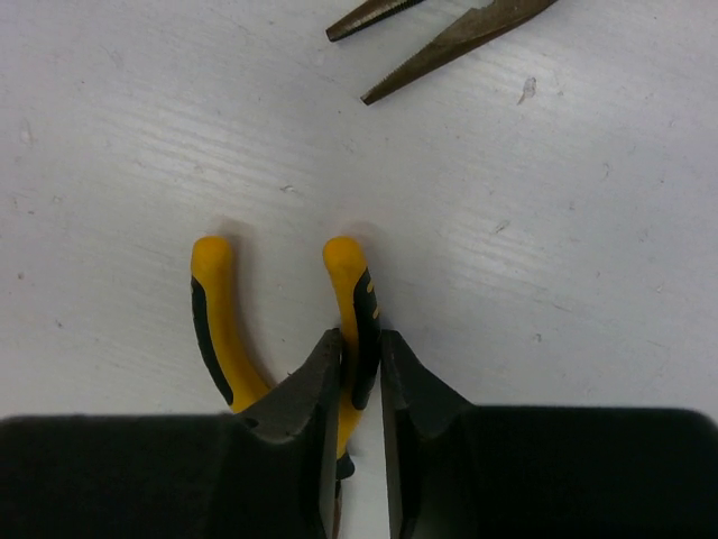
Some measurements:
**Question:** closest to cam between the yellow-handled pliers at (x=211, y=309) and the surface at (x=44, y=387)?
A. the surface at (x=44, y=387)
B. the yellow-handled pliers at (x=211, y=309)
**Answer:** B

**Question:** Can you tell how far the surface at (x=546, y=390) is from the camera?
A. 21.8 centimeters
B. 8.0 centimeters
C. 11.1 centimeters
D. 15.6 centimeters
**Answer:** D

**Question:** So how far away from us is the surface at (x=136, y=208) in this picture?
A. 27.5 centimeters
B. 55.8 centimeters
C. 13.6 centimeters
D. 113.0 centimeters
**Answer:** C

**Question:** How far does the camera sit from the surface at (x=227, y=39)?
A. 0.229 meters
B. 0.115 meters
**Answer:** B

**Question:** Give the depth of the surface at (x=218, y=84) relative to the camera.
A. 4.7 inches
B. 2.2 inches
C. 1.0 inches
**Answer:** A

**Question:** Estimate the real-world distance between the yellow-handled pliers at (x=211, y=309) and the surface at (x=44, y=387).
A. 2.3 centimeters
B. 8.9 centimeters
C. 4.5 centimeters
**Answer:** B

